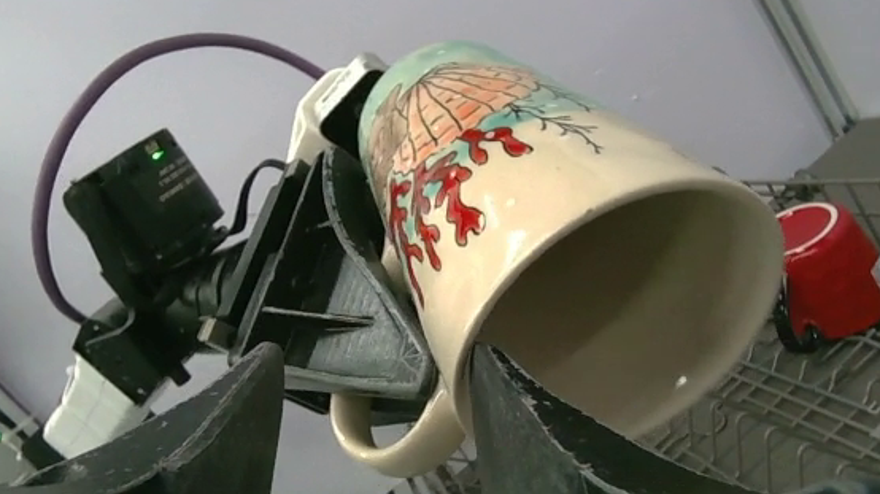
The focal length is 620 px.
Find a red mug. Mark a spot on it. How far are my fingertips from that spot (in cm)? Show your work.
Where the fingertips would meet: at (376, 358), depth ≈ 14.9 cm
Red mug: at (831, 296), depth ≈ 48.8 cm
Forward = object depth - fingertip depth = 48.8 - 14.9 = 33.9 cm
Right of the fingertips ≈ 35.2 cm
Down from the fingertips ≈ -0.2 cm
Straight-line distance = sqrt(forward^2 + right^2 + down^2) = sqrt(33.9^2 + 35.2^2 + (-0.2)^2) = 48.9 cm
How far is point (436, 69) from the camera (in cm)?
20.9
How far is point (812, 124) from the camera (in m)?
0.821
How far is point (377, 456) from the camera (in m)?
0.192
